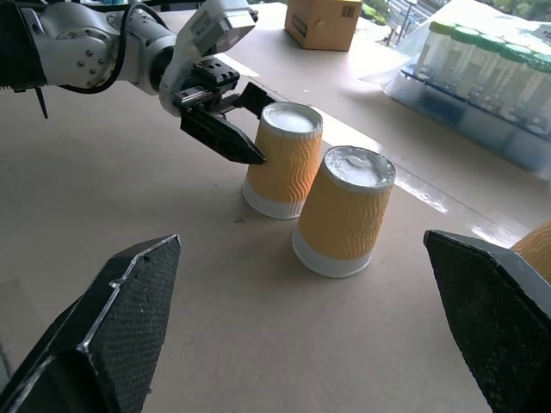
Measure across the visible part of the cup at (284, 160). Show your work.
Physical size ≈ 10.3 cm
Opposite edges: (270, 216), (299, 104)
Apparent size = √((299 − 270)² + (216 − 104)²) = 116 px
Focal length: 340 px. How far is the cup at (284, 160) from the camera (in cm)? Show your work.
Distance = focal length × physical size ÷ apparent size = 340 × 10.3 ÷ 116 = 30.2 cm
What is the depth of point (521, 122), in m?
0.413
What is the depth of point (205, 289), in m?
0.253
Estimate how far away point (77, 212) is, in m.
0.292
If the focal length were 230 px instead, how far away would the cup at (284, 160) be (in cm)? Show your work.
Distance = focal length × physical size ÷ apparent size = 230 × 10.3 ÷ 116 = 20.4 cm
